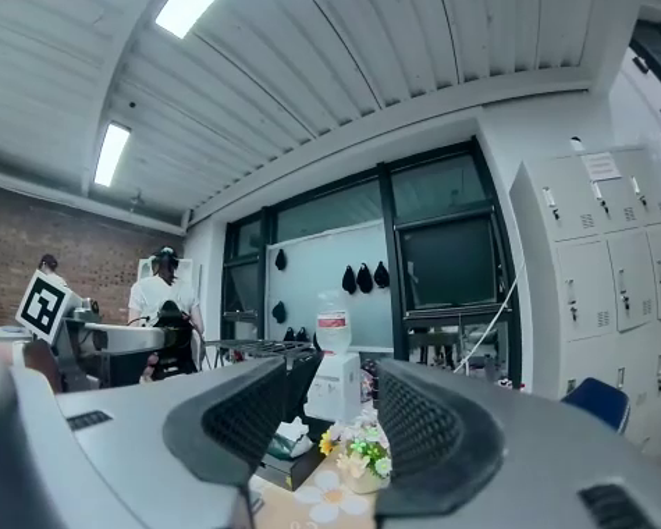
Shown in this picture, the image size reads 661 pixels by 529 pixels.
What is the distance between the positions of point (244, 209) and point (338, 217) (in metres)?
1.534

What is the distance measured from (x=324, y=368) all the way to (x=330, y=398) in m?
0.220

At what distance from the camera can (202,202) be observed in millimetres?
3221

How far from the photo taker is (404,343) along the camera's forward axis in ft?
5.458

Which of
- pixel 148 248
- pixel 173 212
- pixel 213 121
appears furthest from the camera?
pixel 173 212

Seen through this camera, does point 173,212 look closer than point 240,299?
No

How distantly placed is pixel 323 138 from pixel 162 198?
9.598ft

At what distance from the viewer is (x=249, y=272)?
2985 mm

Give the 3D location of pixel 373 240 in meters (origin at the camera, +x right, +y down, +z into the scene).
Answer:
(0.427, -0.241, 2.047)

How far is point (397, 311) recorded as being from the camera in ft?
5.576

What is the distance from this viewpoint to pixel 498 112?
1.211 m

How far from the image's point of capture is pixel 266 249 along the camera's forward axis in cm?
282.0

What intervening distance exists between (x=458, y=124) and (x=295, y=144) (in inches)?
65.16

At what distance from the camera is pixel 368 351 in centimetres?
189.5

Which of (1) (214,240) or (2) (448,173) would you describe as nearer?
(2) (448,173)

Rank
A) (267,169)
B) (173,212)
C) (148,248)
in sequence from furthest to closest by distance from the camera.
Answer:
(173,212) > (148,248) > (267,169)

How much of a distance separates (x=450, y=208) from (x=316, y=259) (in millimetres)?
1467

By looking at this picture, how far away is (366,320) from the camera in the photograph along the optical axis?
1.951m

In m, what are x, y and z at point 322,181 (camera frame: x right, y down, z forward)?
(-0.099, -0.971, 2.362)

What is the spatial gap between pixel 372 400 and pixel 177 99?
3113 millimetres

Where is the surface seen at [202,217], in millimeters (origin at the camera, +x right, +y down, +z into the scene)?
(-2204, -793, 3258)

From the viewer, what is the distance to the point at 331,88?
4.811 ft

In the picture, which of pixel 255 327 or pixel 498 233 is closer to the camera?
pixel 498 233
